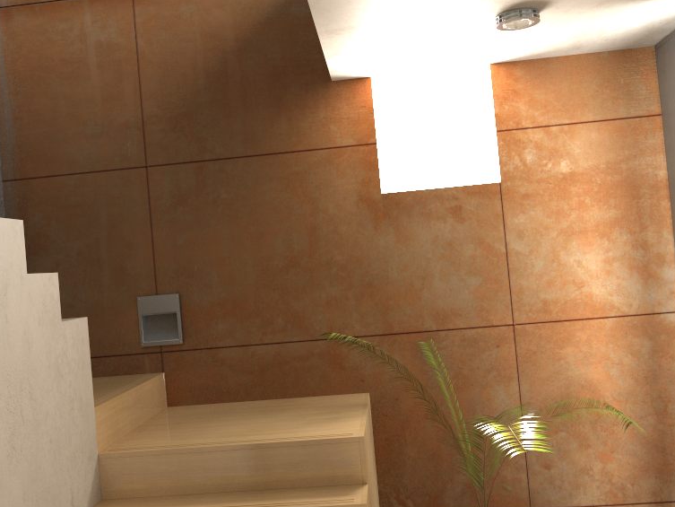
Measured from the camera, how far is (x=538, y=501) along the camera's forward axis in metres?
3.99

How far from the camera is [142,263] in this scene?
13.5ft

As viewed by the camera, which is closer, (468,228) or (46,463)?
(46,463)

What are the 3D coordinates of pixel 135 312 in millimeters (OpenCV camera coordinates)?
(-1055, 309, 4126)

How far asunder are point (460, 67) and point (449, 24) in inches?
31.3

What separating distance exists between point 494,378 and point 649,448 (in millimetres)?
814

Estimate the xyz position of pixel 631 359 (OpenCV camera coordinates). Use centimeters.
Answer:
(144, 52, 397)

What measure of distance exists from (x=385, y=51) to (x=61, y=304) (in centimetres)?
212

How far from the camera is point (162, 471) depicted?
310cm

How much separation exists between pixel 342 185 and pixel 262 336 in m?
0.88

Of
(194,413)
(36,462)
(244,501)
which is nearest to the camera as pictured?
(36,462)

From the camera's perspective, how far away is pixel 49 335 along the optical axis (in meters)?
2.76

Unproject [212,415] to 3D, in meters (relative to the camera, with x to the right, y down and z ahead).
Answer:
(-0.59, 0.77, 3.77)

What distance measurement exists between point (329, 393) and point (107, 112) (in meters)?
1.87

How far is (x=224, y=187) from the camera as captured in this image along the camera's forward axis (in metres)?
4.10

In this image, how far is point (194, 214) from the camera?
162 inches

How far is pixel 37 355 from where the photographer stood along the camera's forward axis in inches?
104

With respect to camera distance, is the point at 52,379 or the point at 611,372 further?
the point at 611,372

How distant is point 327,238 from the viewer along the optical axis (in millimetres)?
4065

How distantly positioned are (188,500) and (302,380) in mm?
1164

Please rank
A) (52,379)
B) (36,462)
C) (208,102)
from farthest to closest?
(208,102)
(52,379)
(36,462)

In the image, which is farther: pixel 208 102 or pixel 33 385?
pixel 208 102

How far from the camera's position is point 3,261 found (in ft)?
8.08
